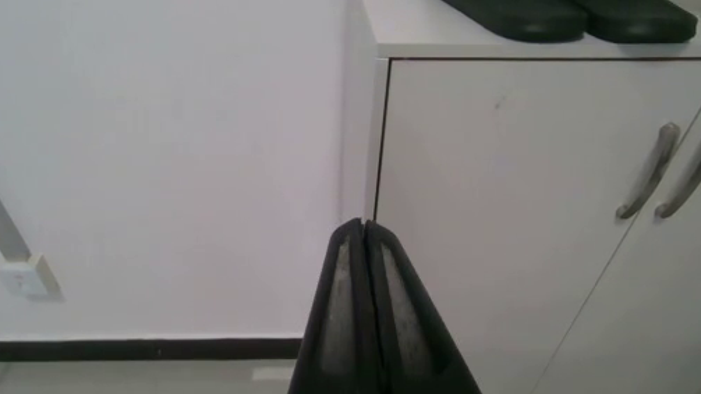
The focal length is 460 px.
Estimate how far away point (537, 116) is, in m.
0.280
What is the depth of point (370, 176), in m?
0.300
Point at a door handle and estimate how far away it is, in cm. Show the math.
Pixel: (669, 131)
Endpoints: (626, 219), (676, 124)
Size in pixels = sqrt((676 - 626)^2 + (219 - 124)^2) = 107 px
Physical size ≈ 7.2 cm
Depth = focal length * physical size / size in pixels = 460 * 7.2 / 107 = 31.0 cm
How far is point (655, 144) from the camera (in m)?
0.298
